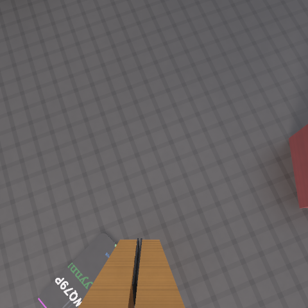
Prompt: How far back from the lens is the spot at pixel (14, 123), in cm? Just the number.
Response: 20.0

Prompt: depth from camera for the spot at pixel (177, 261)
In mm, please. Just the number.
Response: 172

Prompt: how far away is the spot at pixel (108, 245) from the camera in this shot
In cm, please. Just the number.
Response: 17.5

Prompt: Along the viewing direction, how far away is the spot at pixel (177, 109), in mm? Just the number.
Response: 198

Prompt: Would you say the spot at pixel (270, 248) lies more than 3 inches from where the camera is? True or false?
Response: True.

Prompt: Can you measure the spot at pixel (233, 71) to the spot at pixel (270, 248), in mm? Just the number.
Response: 122

